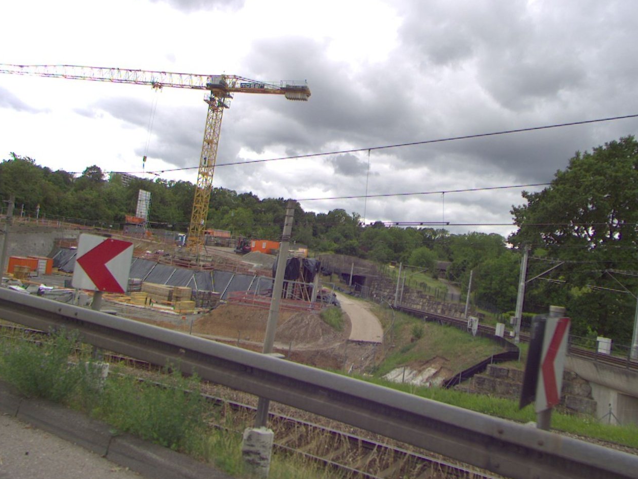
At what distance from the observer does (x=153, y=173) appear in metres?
14.5

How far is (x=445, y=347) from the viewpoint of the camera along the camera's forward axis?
34.9 meters

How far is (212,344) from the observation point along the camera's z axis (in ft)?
141

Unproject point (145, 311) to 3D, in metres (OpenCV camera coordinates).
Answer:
(-16.66, 6.75, 48.91)

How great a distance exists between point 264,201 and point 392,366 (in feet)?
72.2

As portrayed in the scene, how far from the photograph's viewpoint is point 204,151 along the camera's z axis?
79.9m

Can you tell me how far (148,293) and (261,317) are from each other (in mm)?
14292

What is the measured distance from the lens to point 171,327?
45.4 m

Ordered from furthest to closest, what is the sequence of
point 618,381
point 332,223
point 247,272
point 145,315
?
point 247,272
point 145,315
point 618,381
point 332,223

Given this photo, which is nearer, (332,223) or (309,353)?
(332,223)

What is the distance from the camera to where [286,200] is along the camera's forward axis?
1610cm

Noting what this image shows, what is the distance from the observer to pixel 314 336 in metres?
45.7

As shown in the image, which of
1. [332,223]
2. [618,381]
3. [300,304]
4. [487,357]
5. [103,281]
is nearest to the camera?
[103,281]

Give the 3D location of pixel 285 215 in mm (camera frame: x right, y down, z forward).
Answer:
(-1309, -913, 19672)

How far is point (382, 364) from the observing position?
126 feet

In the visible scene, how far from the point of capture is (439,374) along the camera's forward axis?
32.6 metres

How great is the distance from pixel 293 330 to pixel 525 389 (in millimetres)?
23190

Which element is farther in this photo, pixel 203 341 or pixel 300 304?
pixel 300 304

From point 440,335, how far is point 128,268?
1440 inches

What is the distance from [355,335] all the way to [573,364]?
45.3m

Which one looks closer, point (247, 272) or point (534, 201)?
point (534, 201)

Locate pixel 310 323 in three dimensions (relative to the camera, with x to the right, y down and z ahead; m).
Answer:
(-0.79, 7.59, 47.20)

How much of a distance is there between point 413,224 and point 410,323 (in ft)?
142
